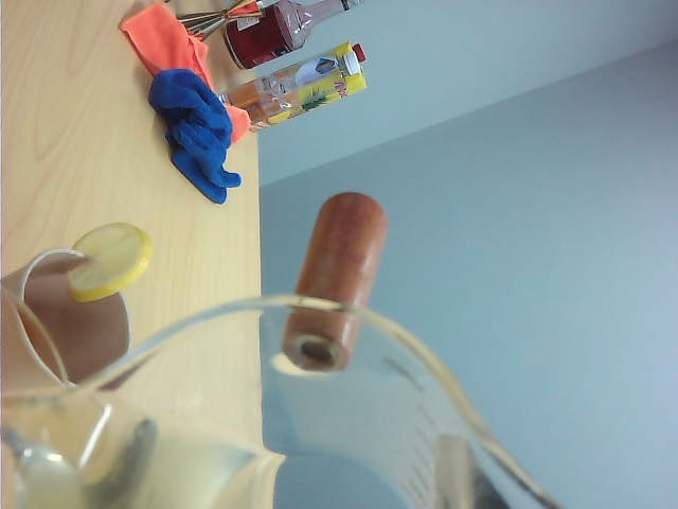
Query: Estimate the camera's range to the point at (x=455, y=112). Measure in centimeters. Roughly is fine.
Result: 234 cm
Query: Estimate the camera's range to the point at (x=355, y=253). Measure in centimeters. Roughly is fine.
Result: 11 cm
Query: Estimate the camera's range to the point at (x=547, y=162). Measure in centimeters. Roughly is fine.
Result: 205 cm
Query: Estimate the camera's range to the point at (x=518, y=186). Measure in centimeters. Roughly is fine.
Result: 203 cm
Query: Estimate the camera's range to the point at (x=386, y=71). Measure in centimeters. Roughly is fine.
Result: 212 cm
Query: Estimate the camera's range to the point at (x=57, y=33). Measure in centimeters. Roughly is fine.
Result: 46 cm
